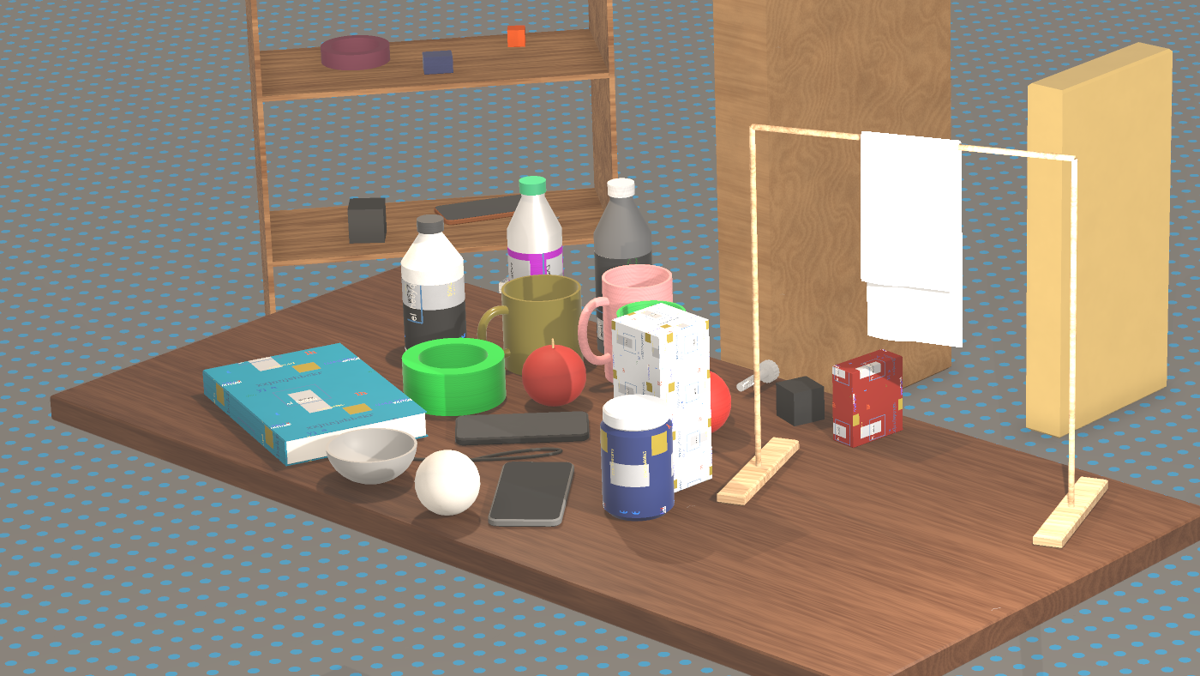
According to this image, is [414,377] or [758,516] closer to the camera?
[758,516]

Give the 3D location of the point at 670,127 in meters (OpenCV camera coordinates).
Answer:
(0.130, -0.386, 7.730)

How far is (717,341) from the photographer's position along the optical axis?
6.69 m

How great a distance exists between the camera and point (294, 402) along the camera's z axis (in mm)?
4520

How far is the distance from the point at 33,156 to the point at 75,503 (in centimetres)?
165.5

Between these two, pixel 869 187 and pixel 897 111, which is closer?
pixel 869 187

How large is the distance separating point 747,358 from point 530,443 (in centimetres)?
181.2

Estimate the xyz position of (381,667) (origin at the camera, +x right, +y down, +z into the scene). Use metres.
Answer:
(-0.291, 0.437, 5.595)

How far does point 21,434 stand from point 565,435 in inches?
83.61

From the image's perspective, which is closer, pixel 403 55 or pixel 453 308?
pixel 453 308

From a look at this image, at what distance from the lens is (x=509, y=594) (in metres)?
5.80

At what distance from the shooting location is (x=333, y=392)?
4545 millimetres

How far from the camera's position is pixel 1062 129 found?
19.993 feet

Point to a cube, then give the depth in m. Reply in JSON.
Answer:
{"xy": [800, 401], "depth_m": 4.482}

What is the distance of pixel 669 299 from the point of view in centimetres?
459.6

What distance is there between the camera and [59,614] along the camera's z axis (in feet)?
18.99

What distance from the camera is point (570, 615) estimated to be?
5732 millimetres

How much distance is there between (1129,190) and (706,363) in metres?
2.07
